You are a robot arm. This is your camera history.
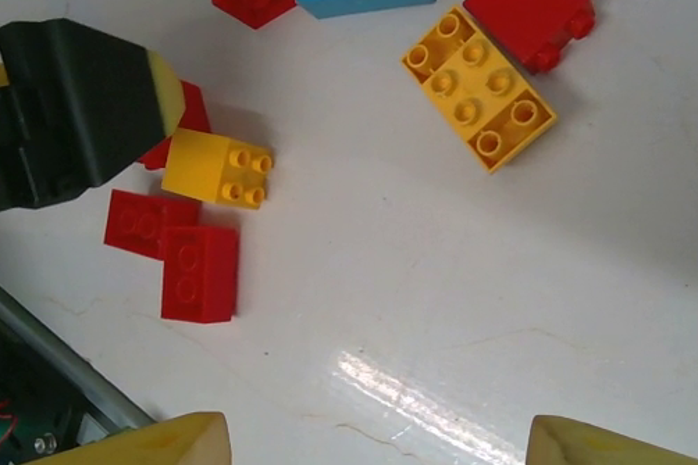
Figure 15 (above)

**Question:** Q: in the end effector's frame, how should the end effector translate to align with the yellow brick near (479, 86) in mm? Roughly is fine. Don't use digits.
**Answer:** right: thirty-eight millimetres, up: thirty-three millimetres

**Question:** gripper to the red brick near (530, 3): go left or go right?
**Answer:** right

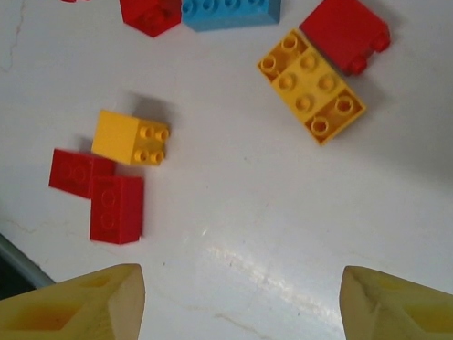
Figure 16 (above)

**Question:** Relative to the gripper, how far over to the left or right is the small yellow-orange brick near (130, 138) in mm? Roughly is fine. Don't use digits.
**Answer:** left: seventy-four millimetres

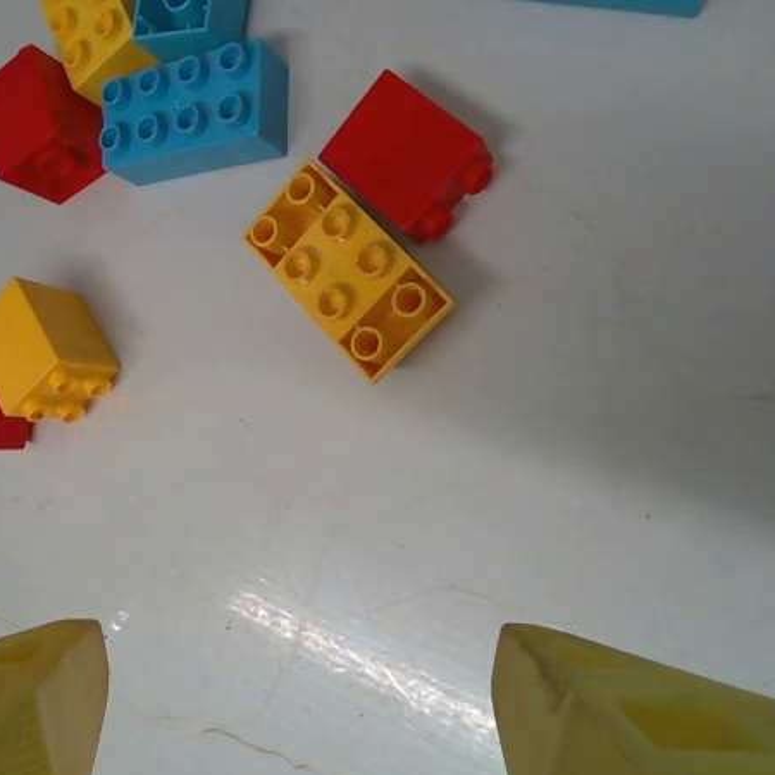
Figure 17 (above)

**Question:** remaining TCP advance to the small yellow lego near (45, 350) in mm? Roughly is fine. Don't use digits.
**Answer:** one hundred forty-three millimetres

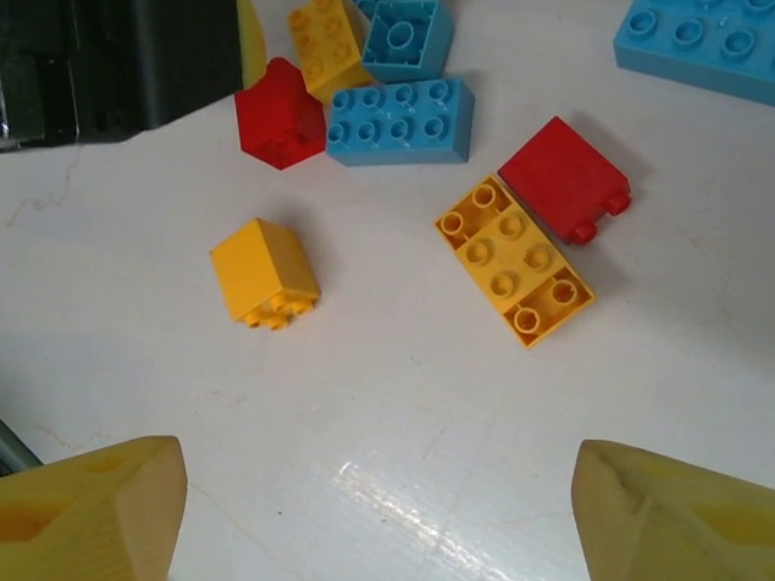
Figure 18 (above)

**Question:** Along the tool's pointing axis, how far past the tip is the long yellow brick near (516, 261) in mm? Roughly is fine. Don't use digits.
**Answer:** one hundred twenty-two millimetres

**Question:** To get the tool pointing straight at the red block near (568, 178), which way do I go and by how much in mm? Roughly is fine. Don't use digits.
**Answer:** right: seventy-one millimetres, up: six millimetres

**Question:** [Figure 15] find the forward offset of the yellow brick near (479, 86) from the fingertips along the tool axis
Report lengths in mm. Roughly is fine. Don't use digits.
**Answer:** one hundred forty-four millimetres

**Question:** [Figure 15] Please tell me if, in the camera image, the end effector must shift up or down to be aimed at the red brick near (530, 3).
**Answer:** up

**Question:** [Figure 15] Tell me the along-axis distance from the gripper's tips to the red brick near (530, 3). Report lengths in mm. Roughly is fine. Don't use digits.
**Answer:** one hundred fifty-four millimetres

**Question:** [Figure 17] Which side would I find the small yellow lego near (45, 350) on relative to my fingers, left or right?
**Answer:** left

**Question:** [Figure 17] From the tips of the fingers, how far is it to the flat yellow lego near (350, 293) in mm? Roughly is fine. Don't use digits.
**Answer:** one hundred nineteen millimetres

